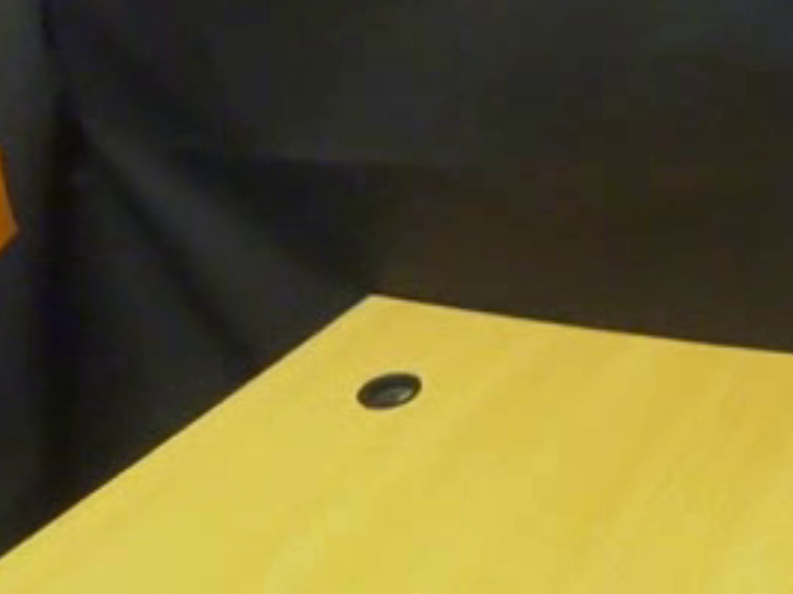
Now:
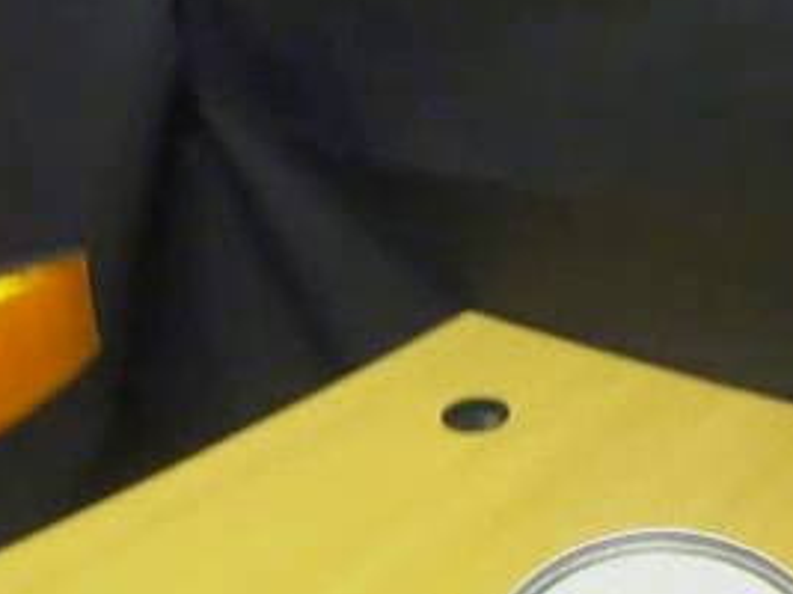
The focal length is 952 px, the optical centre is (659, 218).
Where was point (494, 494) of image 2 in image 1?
[416, 465]
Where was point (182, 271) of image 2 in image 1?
[90, 294]
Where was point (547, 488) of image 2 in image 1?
[465, 452]
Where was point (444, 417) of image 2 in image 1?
[359, 397]
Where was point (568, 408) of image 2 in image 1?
[477, 373]
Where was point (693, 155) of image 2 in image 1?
[557, 116]
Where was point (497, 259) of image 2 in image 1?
[391, 241]
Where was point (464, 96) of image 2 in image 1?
[334, 85]
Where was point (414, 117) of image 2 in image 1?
[289, 111]
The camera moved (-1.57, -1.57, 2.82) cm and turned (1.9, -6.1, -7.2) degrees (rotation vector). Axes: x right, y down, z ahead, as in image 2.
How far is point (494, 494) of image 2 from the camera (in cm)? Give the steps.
In image 1: (416, 465)
Lens distortion: too large to triangulate
Depth by eye ≈ 62.2 cm
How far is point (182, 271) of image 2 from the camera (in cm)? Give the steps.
In image 1: (90, 294)
Lens distortion: too large to triangulate
Depth by eye ≈ 104.2 cm
